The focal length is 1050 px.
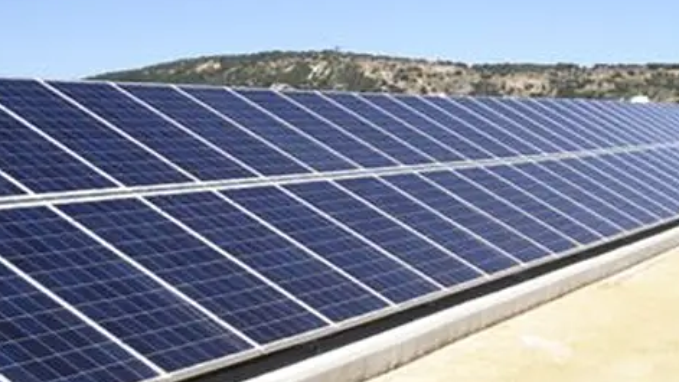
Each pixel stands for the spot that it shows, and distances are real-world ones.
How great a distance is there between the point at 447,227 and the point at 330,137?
3.44 m

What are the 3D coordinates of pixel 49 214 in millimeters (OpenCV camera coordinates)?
(-3179, 255, 11592)

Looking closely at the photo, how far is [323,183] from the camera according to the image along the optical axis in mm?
16180

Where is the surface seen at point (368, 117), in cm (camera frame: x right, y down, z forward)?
(60, -151, 2183)

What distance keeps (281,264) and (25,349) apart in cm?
423

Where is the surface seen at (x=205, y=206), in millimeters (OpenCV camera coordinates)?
(-1716, 205, 13509)

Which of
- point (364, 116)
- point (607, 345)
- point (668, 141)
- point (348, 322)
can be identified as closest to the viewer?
point (348, 322)

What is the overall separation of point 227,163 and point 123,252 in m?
4.27

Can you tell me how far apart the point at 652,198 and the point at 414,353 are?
43.9 feet

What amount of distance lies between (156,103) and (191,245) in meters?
5.54

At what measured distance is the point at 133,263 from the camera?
37.0ft

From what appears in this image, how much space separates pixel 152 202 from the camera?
42.8 ft

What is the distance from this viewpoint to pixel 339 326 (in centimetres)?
1188

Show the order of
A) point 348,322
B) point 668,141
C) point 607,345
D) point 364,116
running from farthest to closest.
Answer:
point 668,141
point 364,116
point 607,345
point 348,322

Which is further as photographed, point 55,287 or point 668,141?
point 668,141

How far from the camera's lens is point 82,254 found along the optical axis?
1098 cm

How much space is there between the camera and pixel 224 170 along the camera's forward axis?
15.1 metres

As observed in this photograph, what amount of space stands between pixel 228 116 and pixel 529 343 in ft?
22.4

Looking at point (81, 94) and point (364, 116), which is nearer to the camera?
point (81, 94)

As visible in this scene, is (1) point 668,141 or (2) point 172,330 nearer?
(2) point 172,330

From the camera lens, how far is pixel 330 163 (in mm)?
17382

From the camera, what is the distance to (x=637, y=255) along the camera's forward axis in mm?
20274

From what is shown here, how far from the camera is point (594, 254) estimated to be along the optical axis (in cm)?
1948
